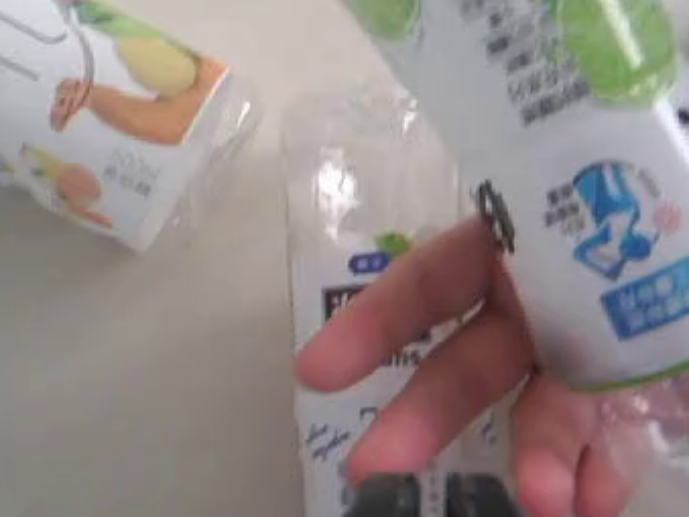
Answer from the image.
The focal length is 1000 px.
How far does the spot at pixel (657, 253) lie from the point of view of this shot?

Its depth is about 18.8 cm.

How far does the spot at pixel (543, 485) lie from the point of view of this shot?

Its depth is about 21.9 cm.

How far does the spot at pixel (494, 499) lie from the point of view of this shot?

Its depth is about 10.4 cm.

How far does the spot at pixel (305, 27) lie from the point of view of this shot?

Its depth is about 38.2 cm.

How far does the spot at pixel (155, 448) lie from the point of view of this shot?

Its depth is about 33.9 cm.

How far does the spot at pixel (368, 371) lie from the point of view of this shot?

Its depth is about 23.8 cm.

